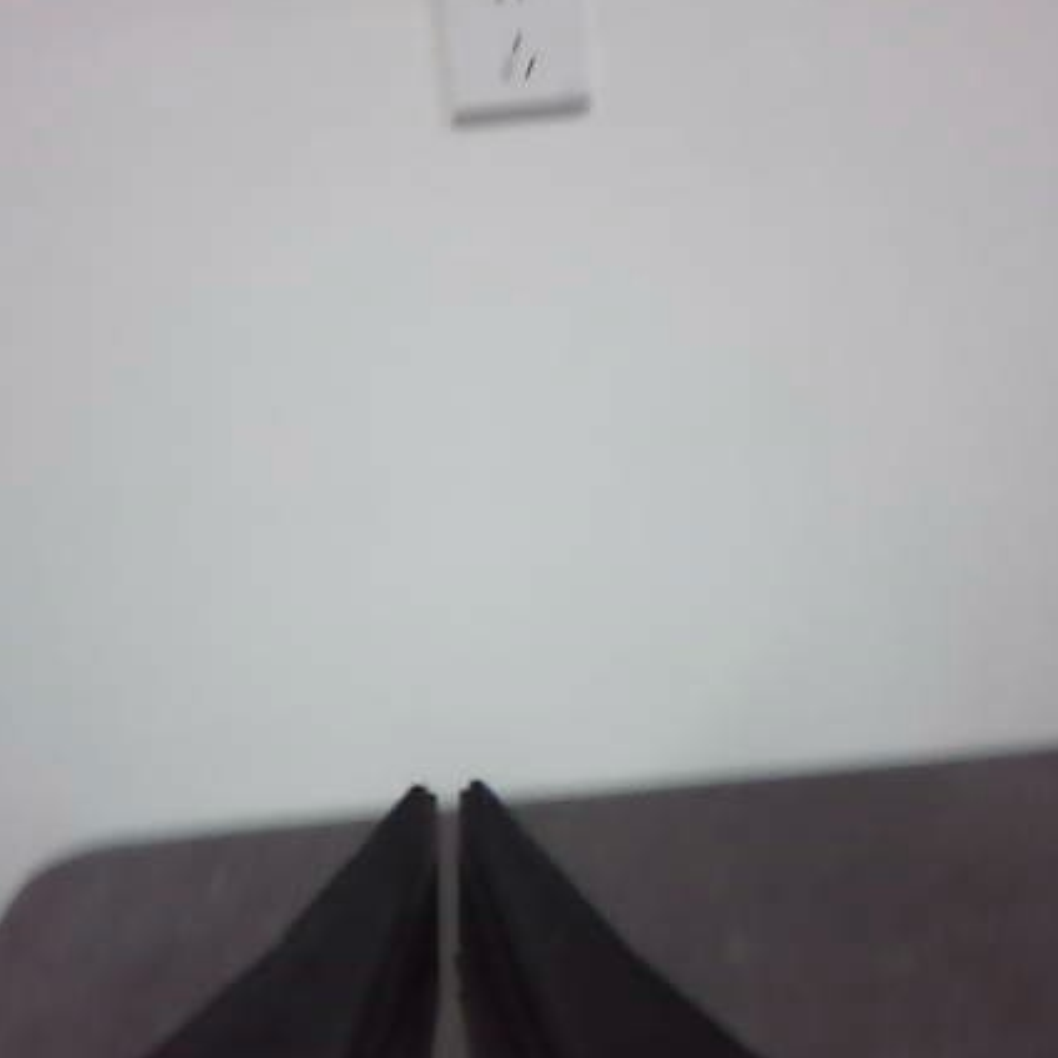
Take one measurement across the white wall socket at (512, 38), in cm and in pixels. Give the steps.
Real size: about 9.0 cm
Opposite edges: (436, 46), (585, 32)
Size in the image = sqrt((585 - 436)^2 + (46 - 32)^2) = 150 px
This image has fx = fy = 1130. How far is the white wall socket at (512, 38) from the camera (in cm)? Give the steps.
Distance = focal length * real size / size in the image = 1130 * 9.0 / 150 = 67.8 cm
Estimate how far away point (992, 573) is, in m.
0.76
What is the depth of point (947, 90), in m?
0.70
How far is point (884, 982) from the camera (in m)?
0.58
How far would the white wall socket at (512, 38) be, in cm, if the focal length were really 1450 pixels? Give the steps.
Distance = focal length * real size / size in the image = 1450 * 9.0 / 150 = 87.0 cm
